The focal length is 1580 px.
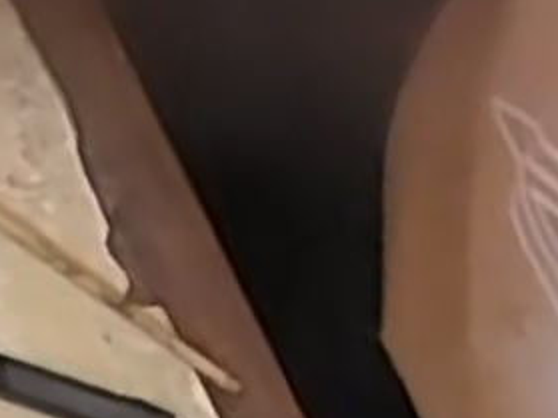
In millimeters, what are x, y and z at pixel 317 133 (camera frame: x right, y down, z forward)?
(14, -28, 593)

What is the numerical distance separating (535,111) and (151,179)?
0.104m

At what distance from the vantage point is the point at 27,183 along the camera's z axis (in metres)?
0.438

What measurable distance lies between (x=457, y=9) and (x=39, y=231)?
157 mm

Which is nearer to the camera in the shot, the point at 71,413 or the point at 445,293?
the point at 71,413

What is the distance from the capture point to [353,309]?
563 mm

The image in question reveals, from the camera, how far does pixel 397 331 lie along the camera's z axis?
495 mm

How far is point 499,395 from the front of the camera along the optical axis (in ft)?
1.412

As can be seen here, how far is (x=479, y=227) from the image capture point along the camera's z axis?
44.9 cm

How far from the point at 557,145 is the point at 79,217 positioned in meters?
0.127

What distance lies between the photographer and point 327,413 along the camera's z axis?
544mm

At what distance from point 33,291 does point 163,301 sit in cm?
3.6

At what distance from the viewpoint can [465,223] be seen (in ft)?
1.510

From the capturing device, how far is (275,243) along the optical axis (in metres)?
0.578

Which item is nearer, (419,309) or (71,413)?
(71,413)

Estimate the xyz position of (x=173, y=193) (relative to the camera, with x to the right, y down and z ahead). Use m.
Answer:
(-0.030, -0.005, 0.444)

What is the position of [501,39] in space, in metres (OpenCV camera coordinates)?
(0.062, -0.048, 0.467)

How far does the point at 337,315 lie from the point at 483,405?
129 mm

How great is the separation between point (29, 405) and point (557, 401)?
13.5 cm

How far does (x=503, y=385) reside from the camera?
428mm
